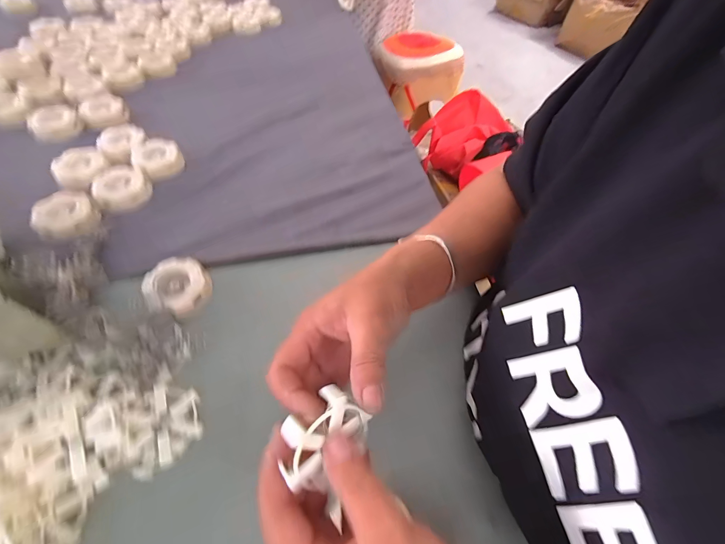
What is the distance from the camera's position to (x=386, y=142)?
0.532 meters

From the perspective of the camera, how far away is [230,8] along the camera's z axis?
78.1 cm

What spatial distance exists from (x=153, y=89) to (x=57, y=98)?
0.135 m

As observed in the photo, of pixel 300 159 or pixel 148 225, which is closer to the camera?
pixel 148 225

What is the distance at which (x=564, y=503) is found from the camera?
0.675ft

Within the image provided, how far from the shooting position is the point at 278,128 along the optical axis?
0.528 metres

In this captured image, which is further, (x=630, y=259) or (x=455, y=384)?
(x=455, y=384)

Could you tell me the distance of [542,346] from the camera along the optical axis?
0.225 metres

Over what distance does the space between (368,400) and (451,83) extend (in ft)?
4.381

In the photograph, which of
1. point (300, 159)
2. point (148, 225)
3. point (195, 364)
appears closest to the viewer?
point (195, 364)

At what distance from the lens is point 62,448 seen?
241 mm

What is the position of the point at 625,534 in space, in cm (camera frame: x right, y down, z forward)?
(13.6, 13.6, 17.4)

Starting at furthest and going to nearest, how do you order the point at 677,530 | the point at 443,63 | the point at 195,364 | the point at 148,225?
the point at 443,63
the point at 148,225
the point at 195,364
the point at 677,530

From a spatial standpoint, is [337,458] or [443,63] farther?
[443,63]

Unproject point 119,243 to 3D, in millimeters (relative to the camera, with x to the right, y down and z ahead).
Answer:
(-267, -31, 370)

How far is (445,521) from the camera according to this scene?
0.263 meters

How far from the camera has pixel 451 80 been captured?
1.236 metres

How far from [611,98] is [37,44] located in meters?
0.870

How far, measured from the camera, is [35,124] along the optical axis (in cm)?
46.6

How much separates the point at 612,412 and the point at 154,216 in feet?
1.561

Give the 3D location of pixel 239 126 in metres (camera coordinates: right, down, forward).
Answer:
(-0.192, -0.228, 0.529)

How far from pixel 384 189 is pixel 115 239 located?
33.0 centimetres

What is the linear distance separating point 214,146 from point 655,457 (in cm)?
57.2
